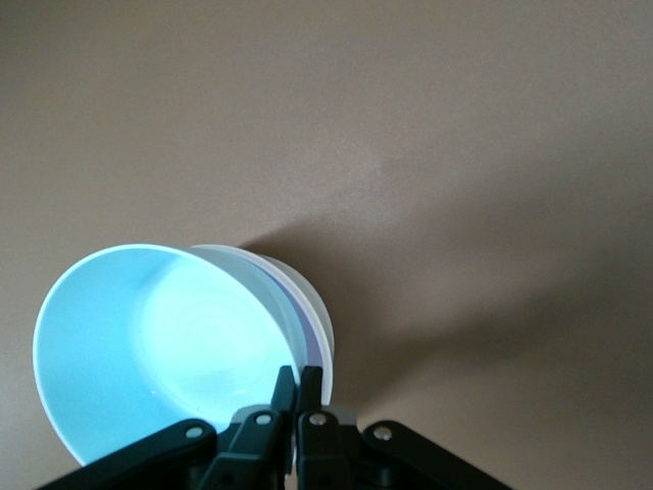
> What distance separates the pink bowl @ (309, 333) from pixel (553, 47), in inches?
about 6.9 inches
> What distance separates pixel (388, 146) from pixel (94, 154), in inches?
about 7.6 inches
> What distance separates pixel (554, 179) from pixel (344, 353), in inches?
about 5.6 inches
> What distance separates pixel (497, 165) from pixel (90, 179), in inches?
about 10.0 inches
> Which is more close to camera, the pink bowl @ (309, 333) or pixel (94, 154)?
the pink bowl @ (309, 333)
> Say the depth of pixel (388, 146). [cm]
about 20.9 centimeters
